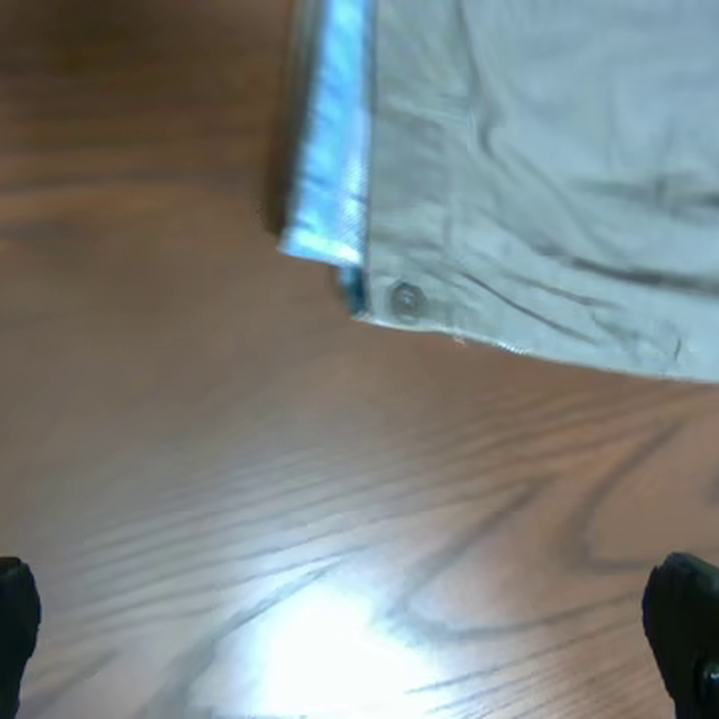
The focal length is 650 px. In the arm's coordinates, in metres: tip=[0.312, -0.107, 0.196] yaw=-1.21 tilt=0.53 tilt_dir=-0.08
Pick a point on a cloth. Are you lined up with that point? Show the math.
Cloth: at (674, 170)
Where the gripper would land: (232, 439)
Gap right in the picture ≈ 0.231 m
Gap up in the picture ≈ 0.141 m
Picture right, in the arm's axes = (cos(yaw), sin(yaw)) = (cos(-1.21), sin(-1.21)) = (0.353, -0.936)
Picture up, in the arm's axes = (-sin(yaw), cos(yaw)) = (0.936, 0.353)
Move = gap right × picture right + gap up × picture up = 0.231 × (0.353, -0.936) + 0.141 × (0.936, 0.353) = (0.214, -0.166) m
Target = tip + move = (0.312, -0.107) + (0.214, -0.166) = (0.526, -0.273) m
Distance to move = √(0.214² + (-0.166)²) = 0.271 m
Lined up (within 0.02 m)? 0.271 ≥ 0.02, so no
